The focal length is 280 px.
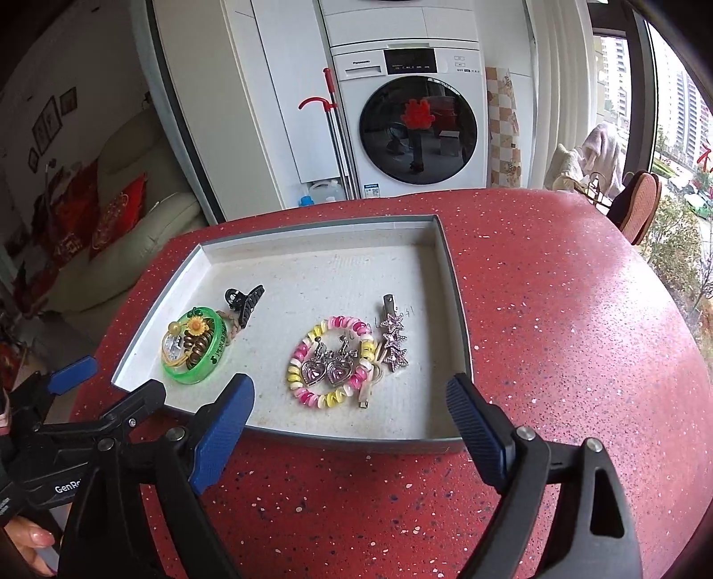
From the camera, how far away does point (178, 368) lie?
200mm

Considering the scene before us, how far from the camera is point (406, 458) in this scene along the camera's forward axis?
0.467ft

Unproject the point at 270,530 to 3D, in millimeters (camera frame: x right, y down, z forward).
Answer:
(-48, 138, 119)

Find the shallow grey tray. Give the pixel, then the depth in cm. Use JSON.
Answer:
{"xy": [432, 297], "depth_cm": 21.9}

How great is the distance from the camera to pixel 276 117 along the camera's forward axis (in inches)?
35.84

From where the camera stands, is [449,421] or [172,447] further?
[449,421]

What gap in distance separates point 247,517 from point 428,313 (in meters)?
0.199

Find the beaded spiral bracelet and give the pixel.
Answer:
(332, 361)

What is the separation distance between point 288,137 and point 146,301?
0.998 m

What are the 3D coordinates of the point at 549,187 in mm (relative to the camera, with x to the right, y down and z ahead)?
(605, -352, 609)

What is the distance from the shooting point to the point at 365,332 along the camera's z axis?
18.9cm

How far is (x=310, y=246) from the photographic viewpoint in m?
0.294

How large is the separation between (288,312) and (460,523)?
20.9 centimetres

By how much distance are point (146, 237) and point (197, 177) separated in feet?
1.050

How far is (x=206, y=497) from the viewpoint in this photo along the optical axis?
0.443 ft

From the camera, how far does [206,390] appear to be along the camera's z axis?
19.5cm

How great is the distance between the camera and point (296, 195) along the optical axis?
110.3 centimetres

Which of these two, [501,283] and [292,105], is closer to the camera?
[501,283]

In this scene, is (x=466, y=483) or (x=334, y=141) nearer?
(x=466, y=483)
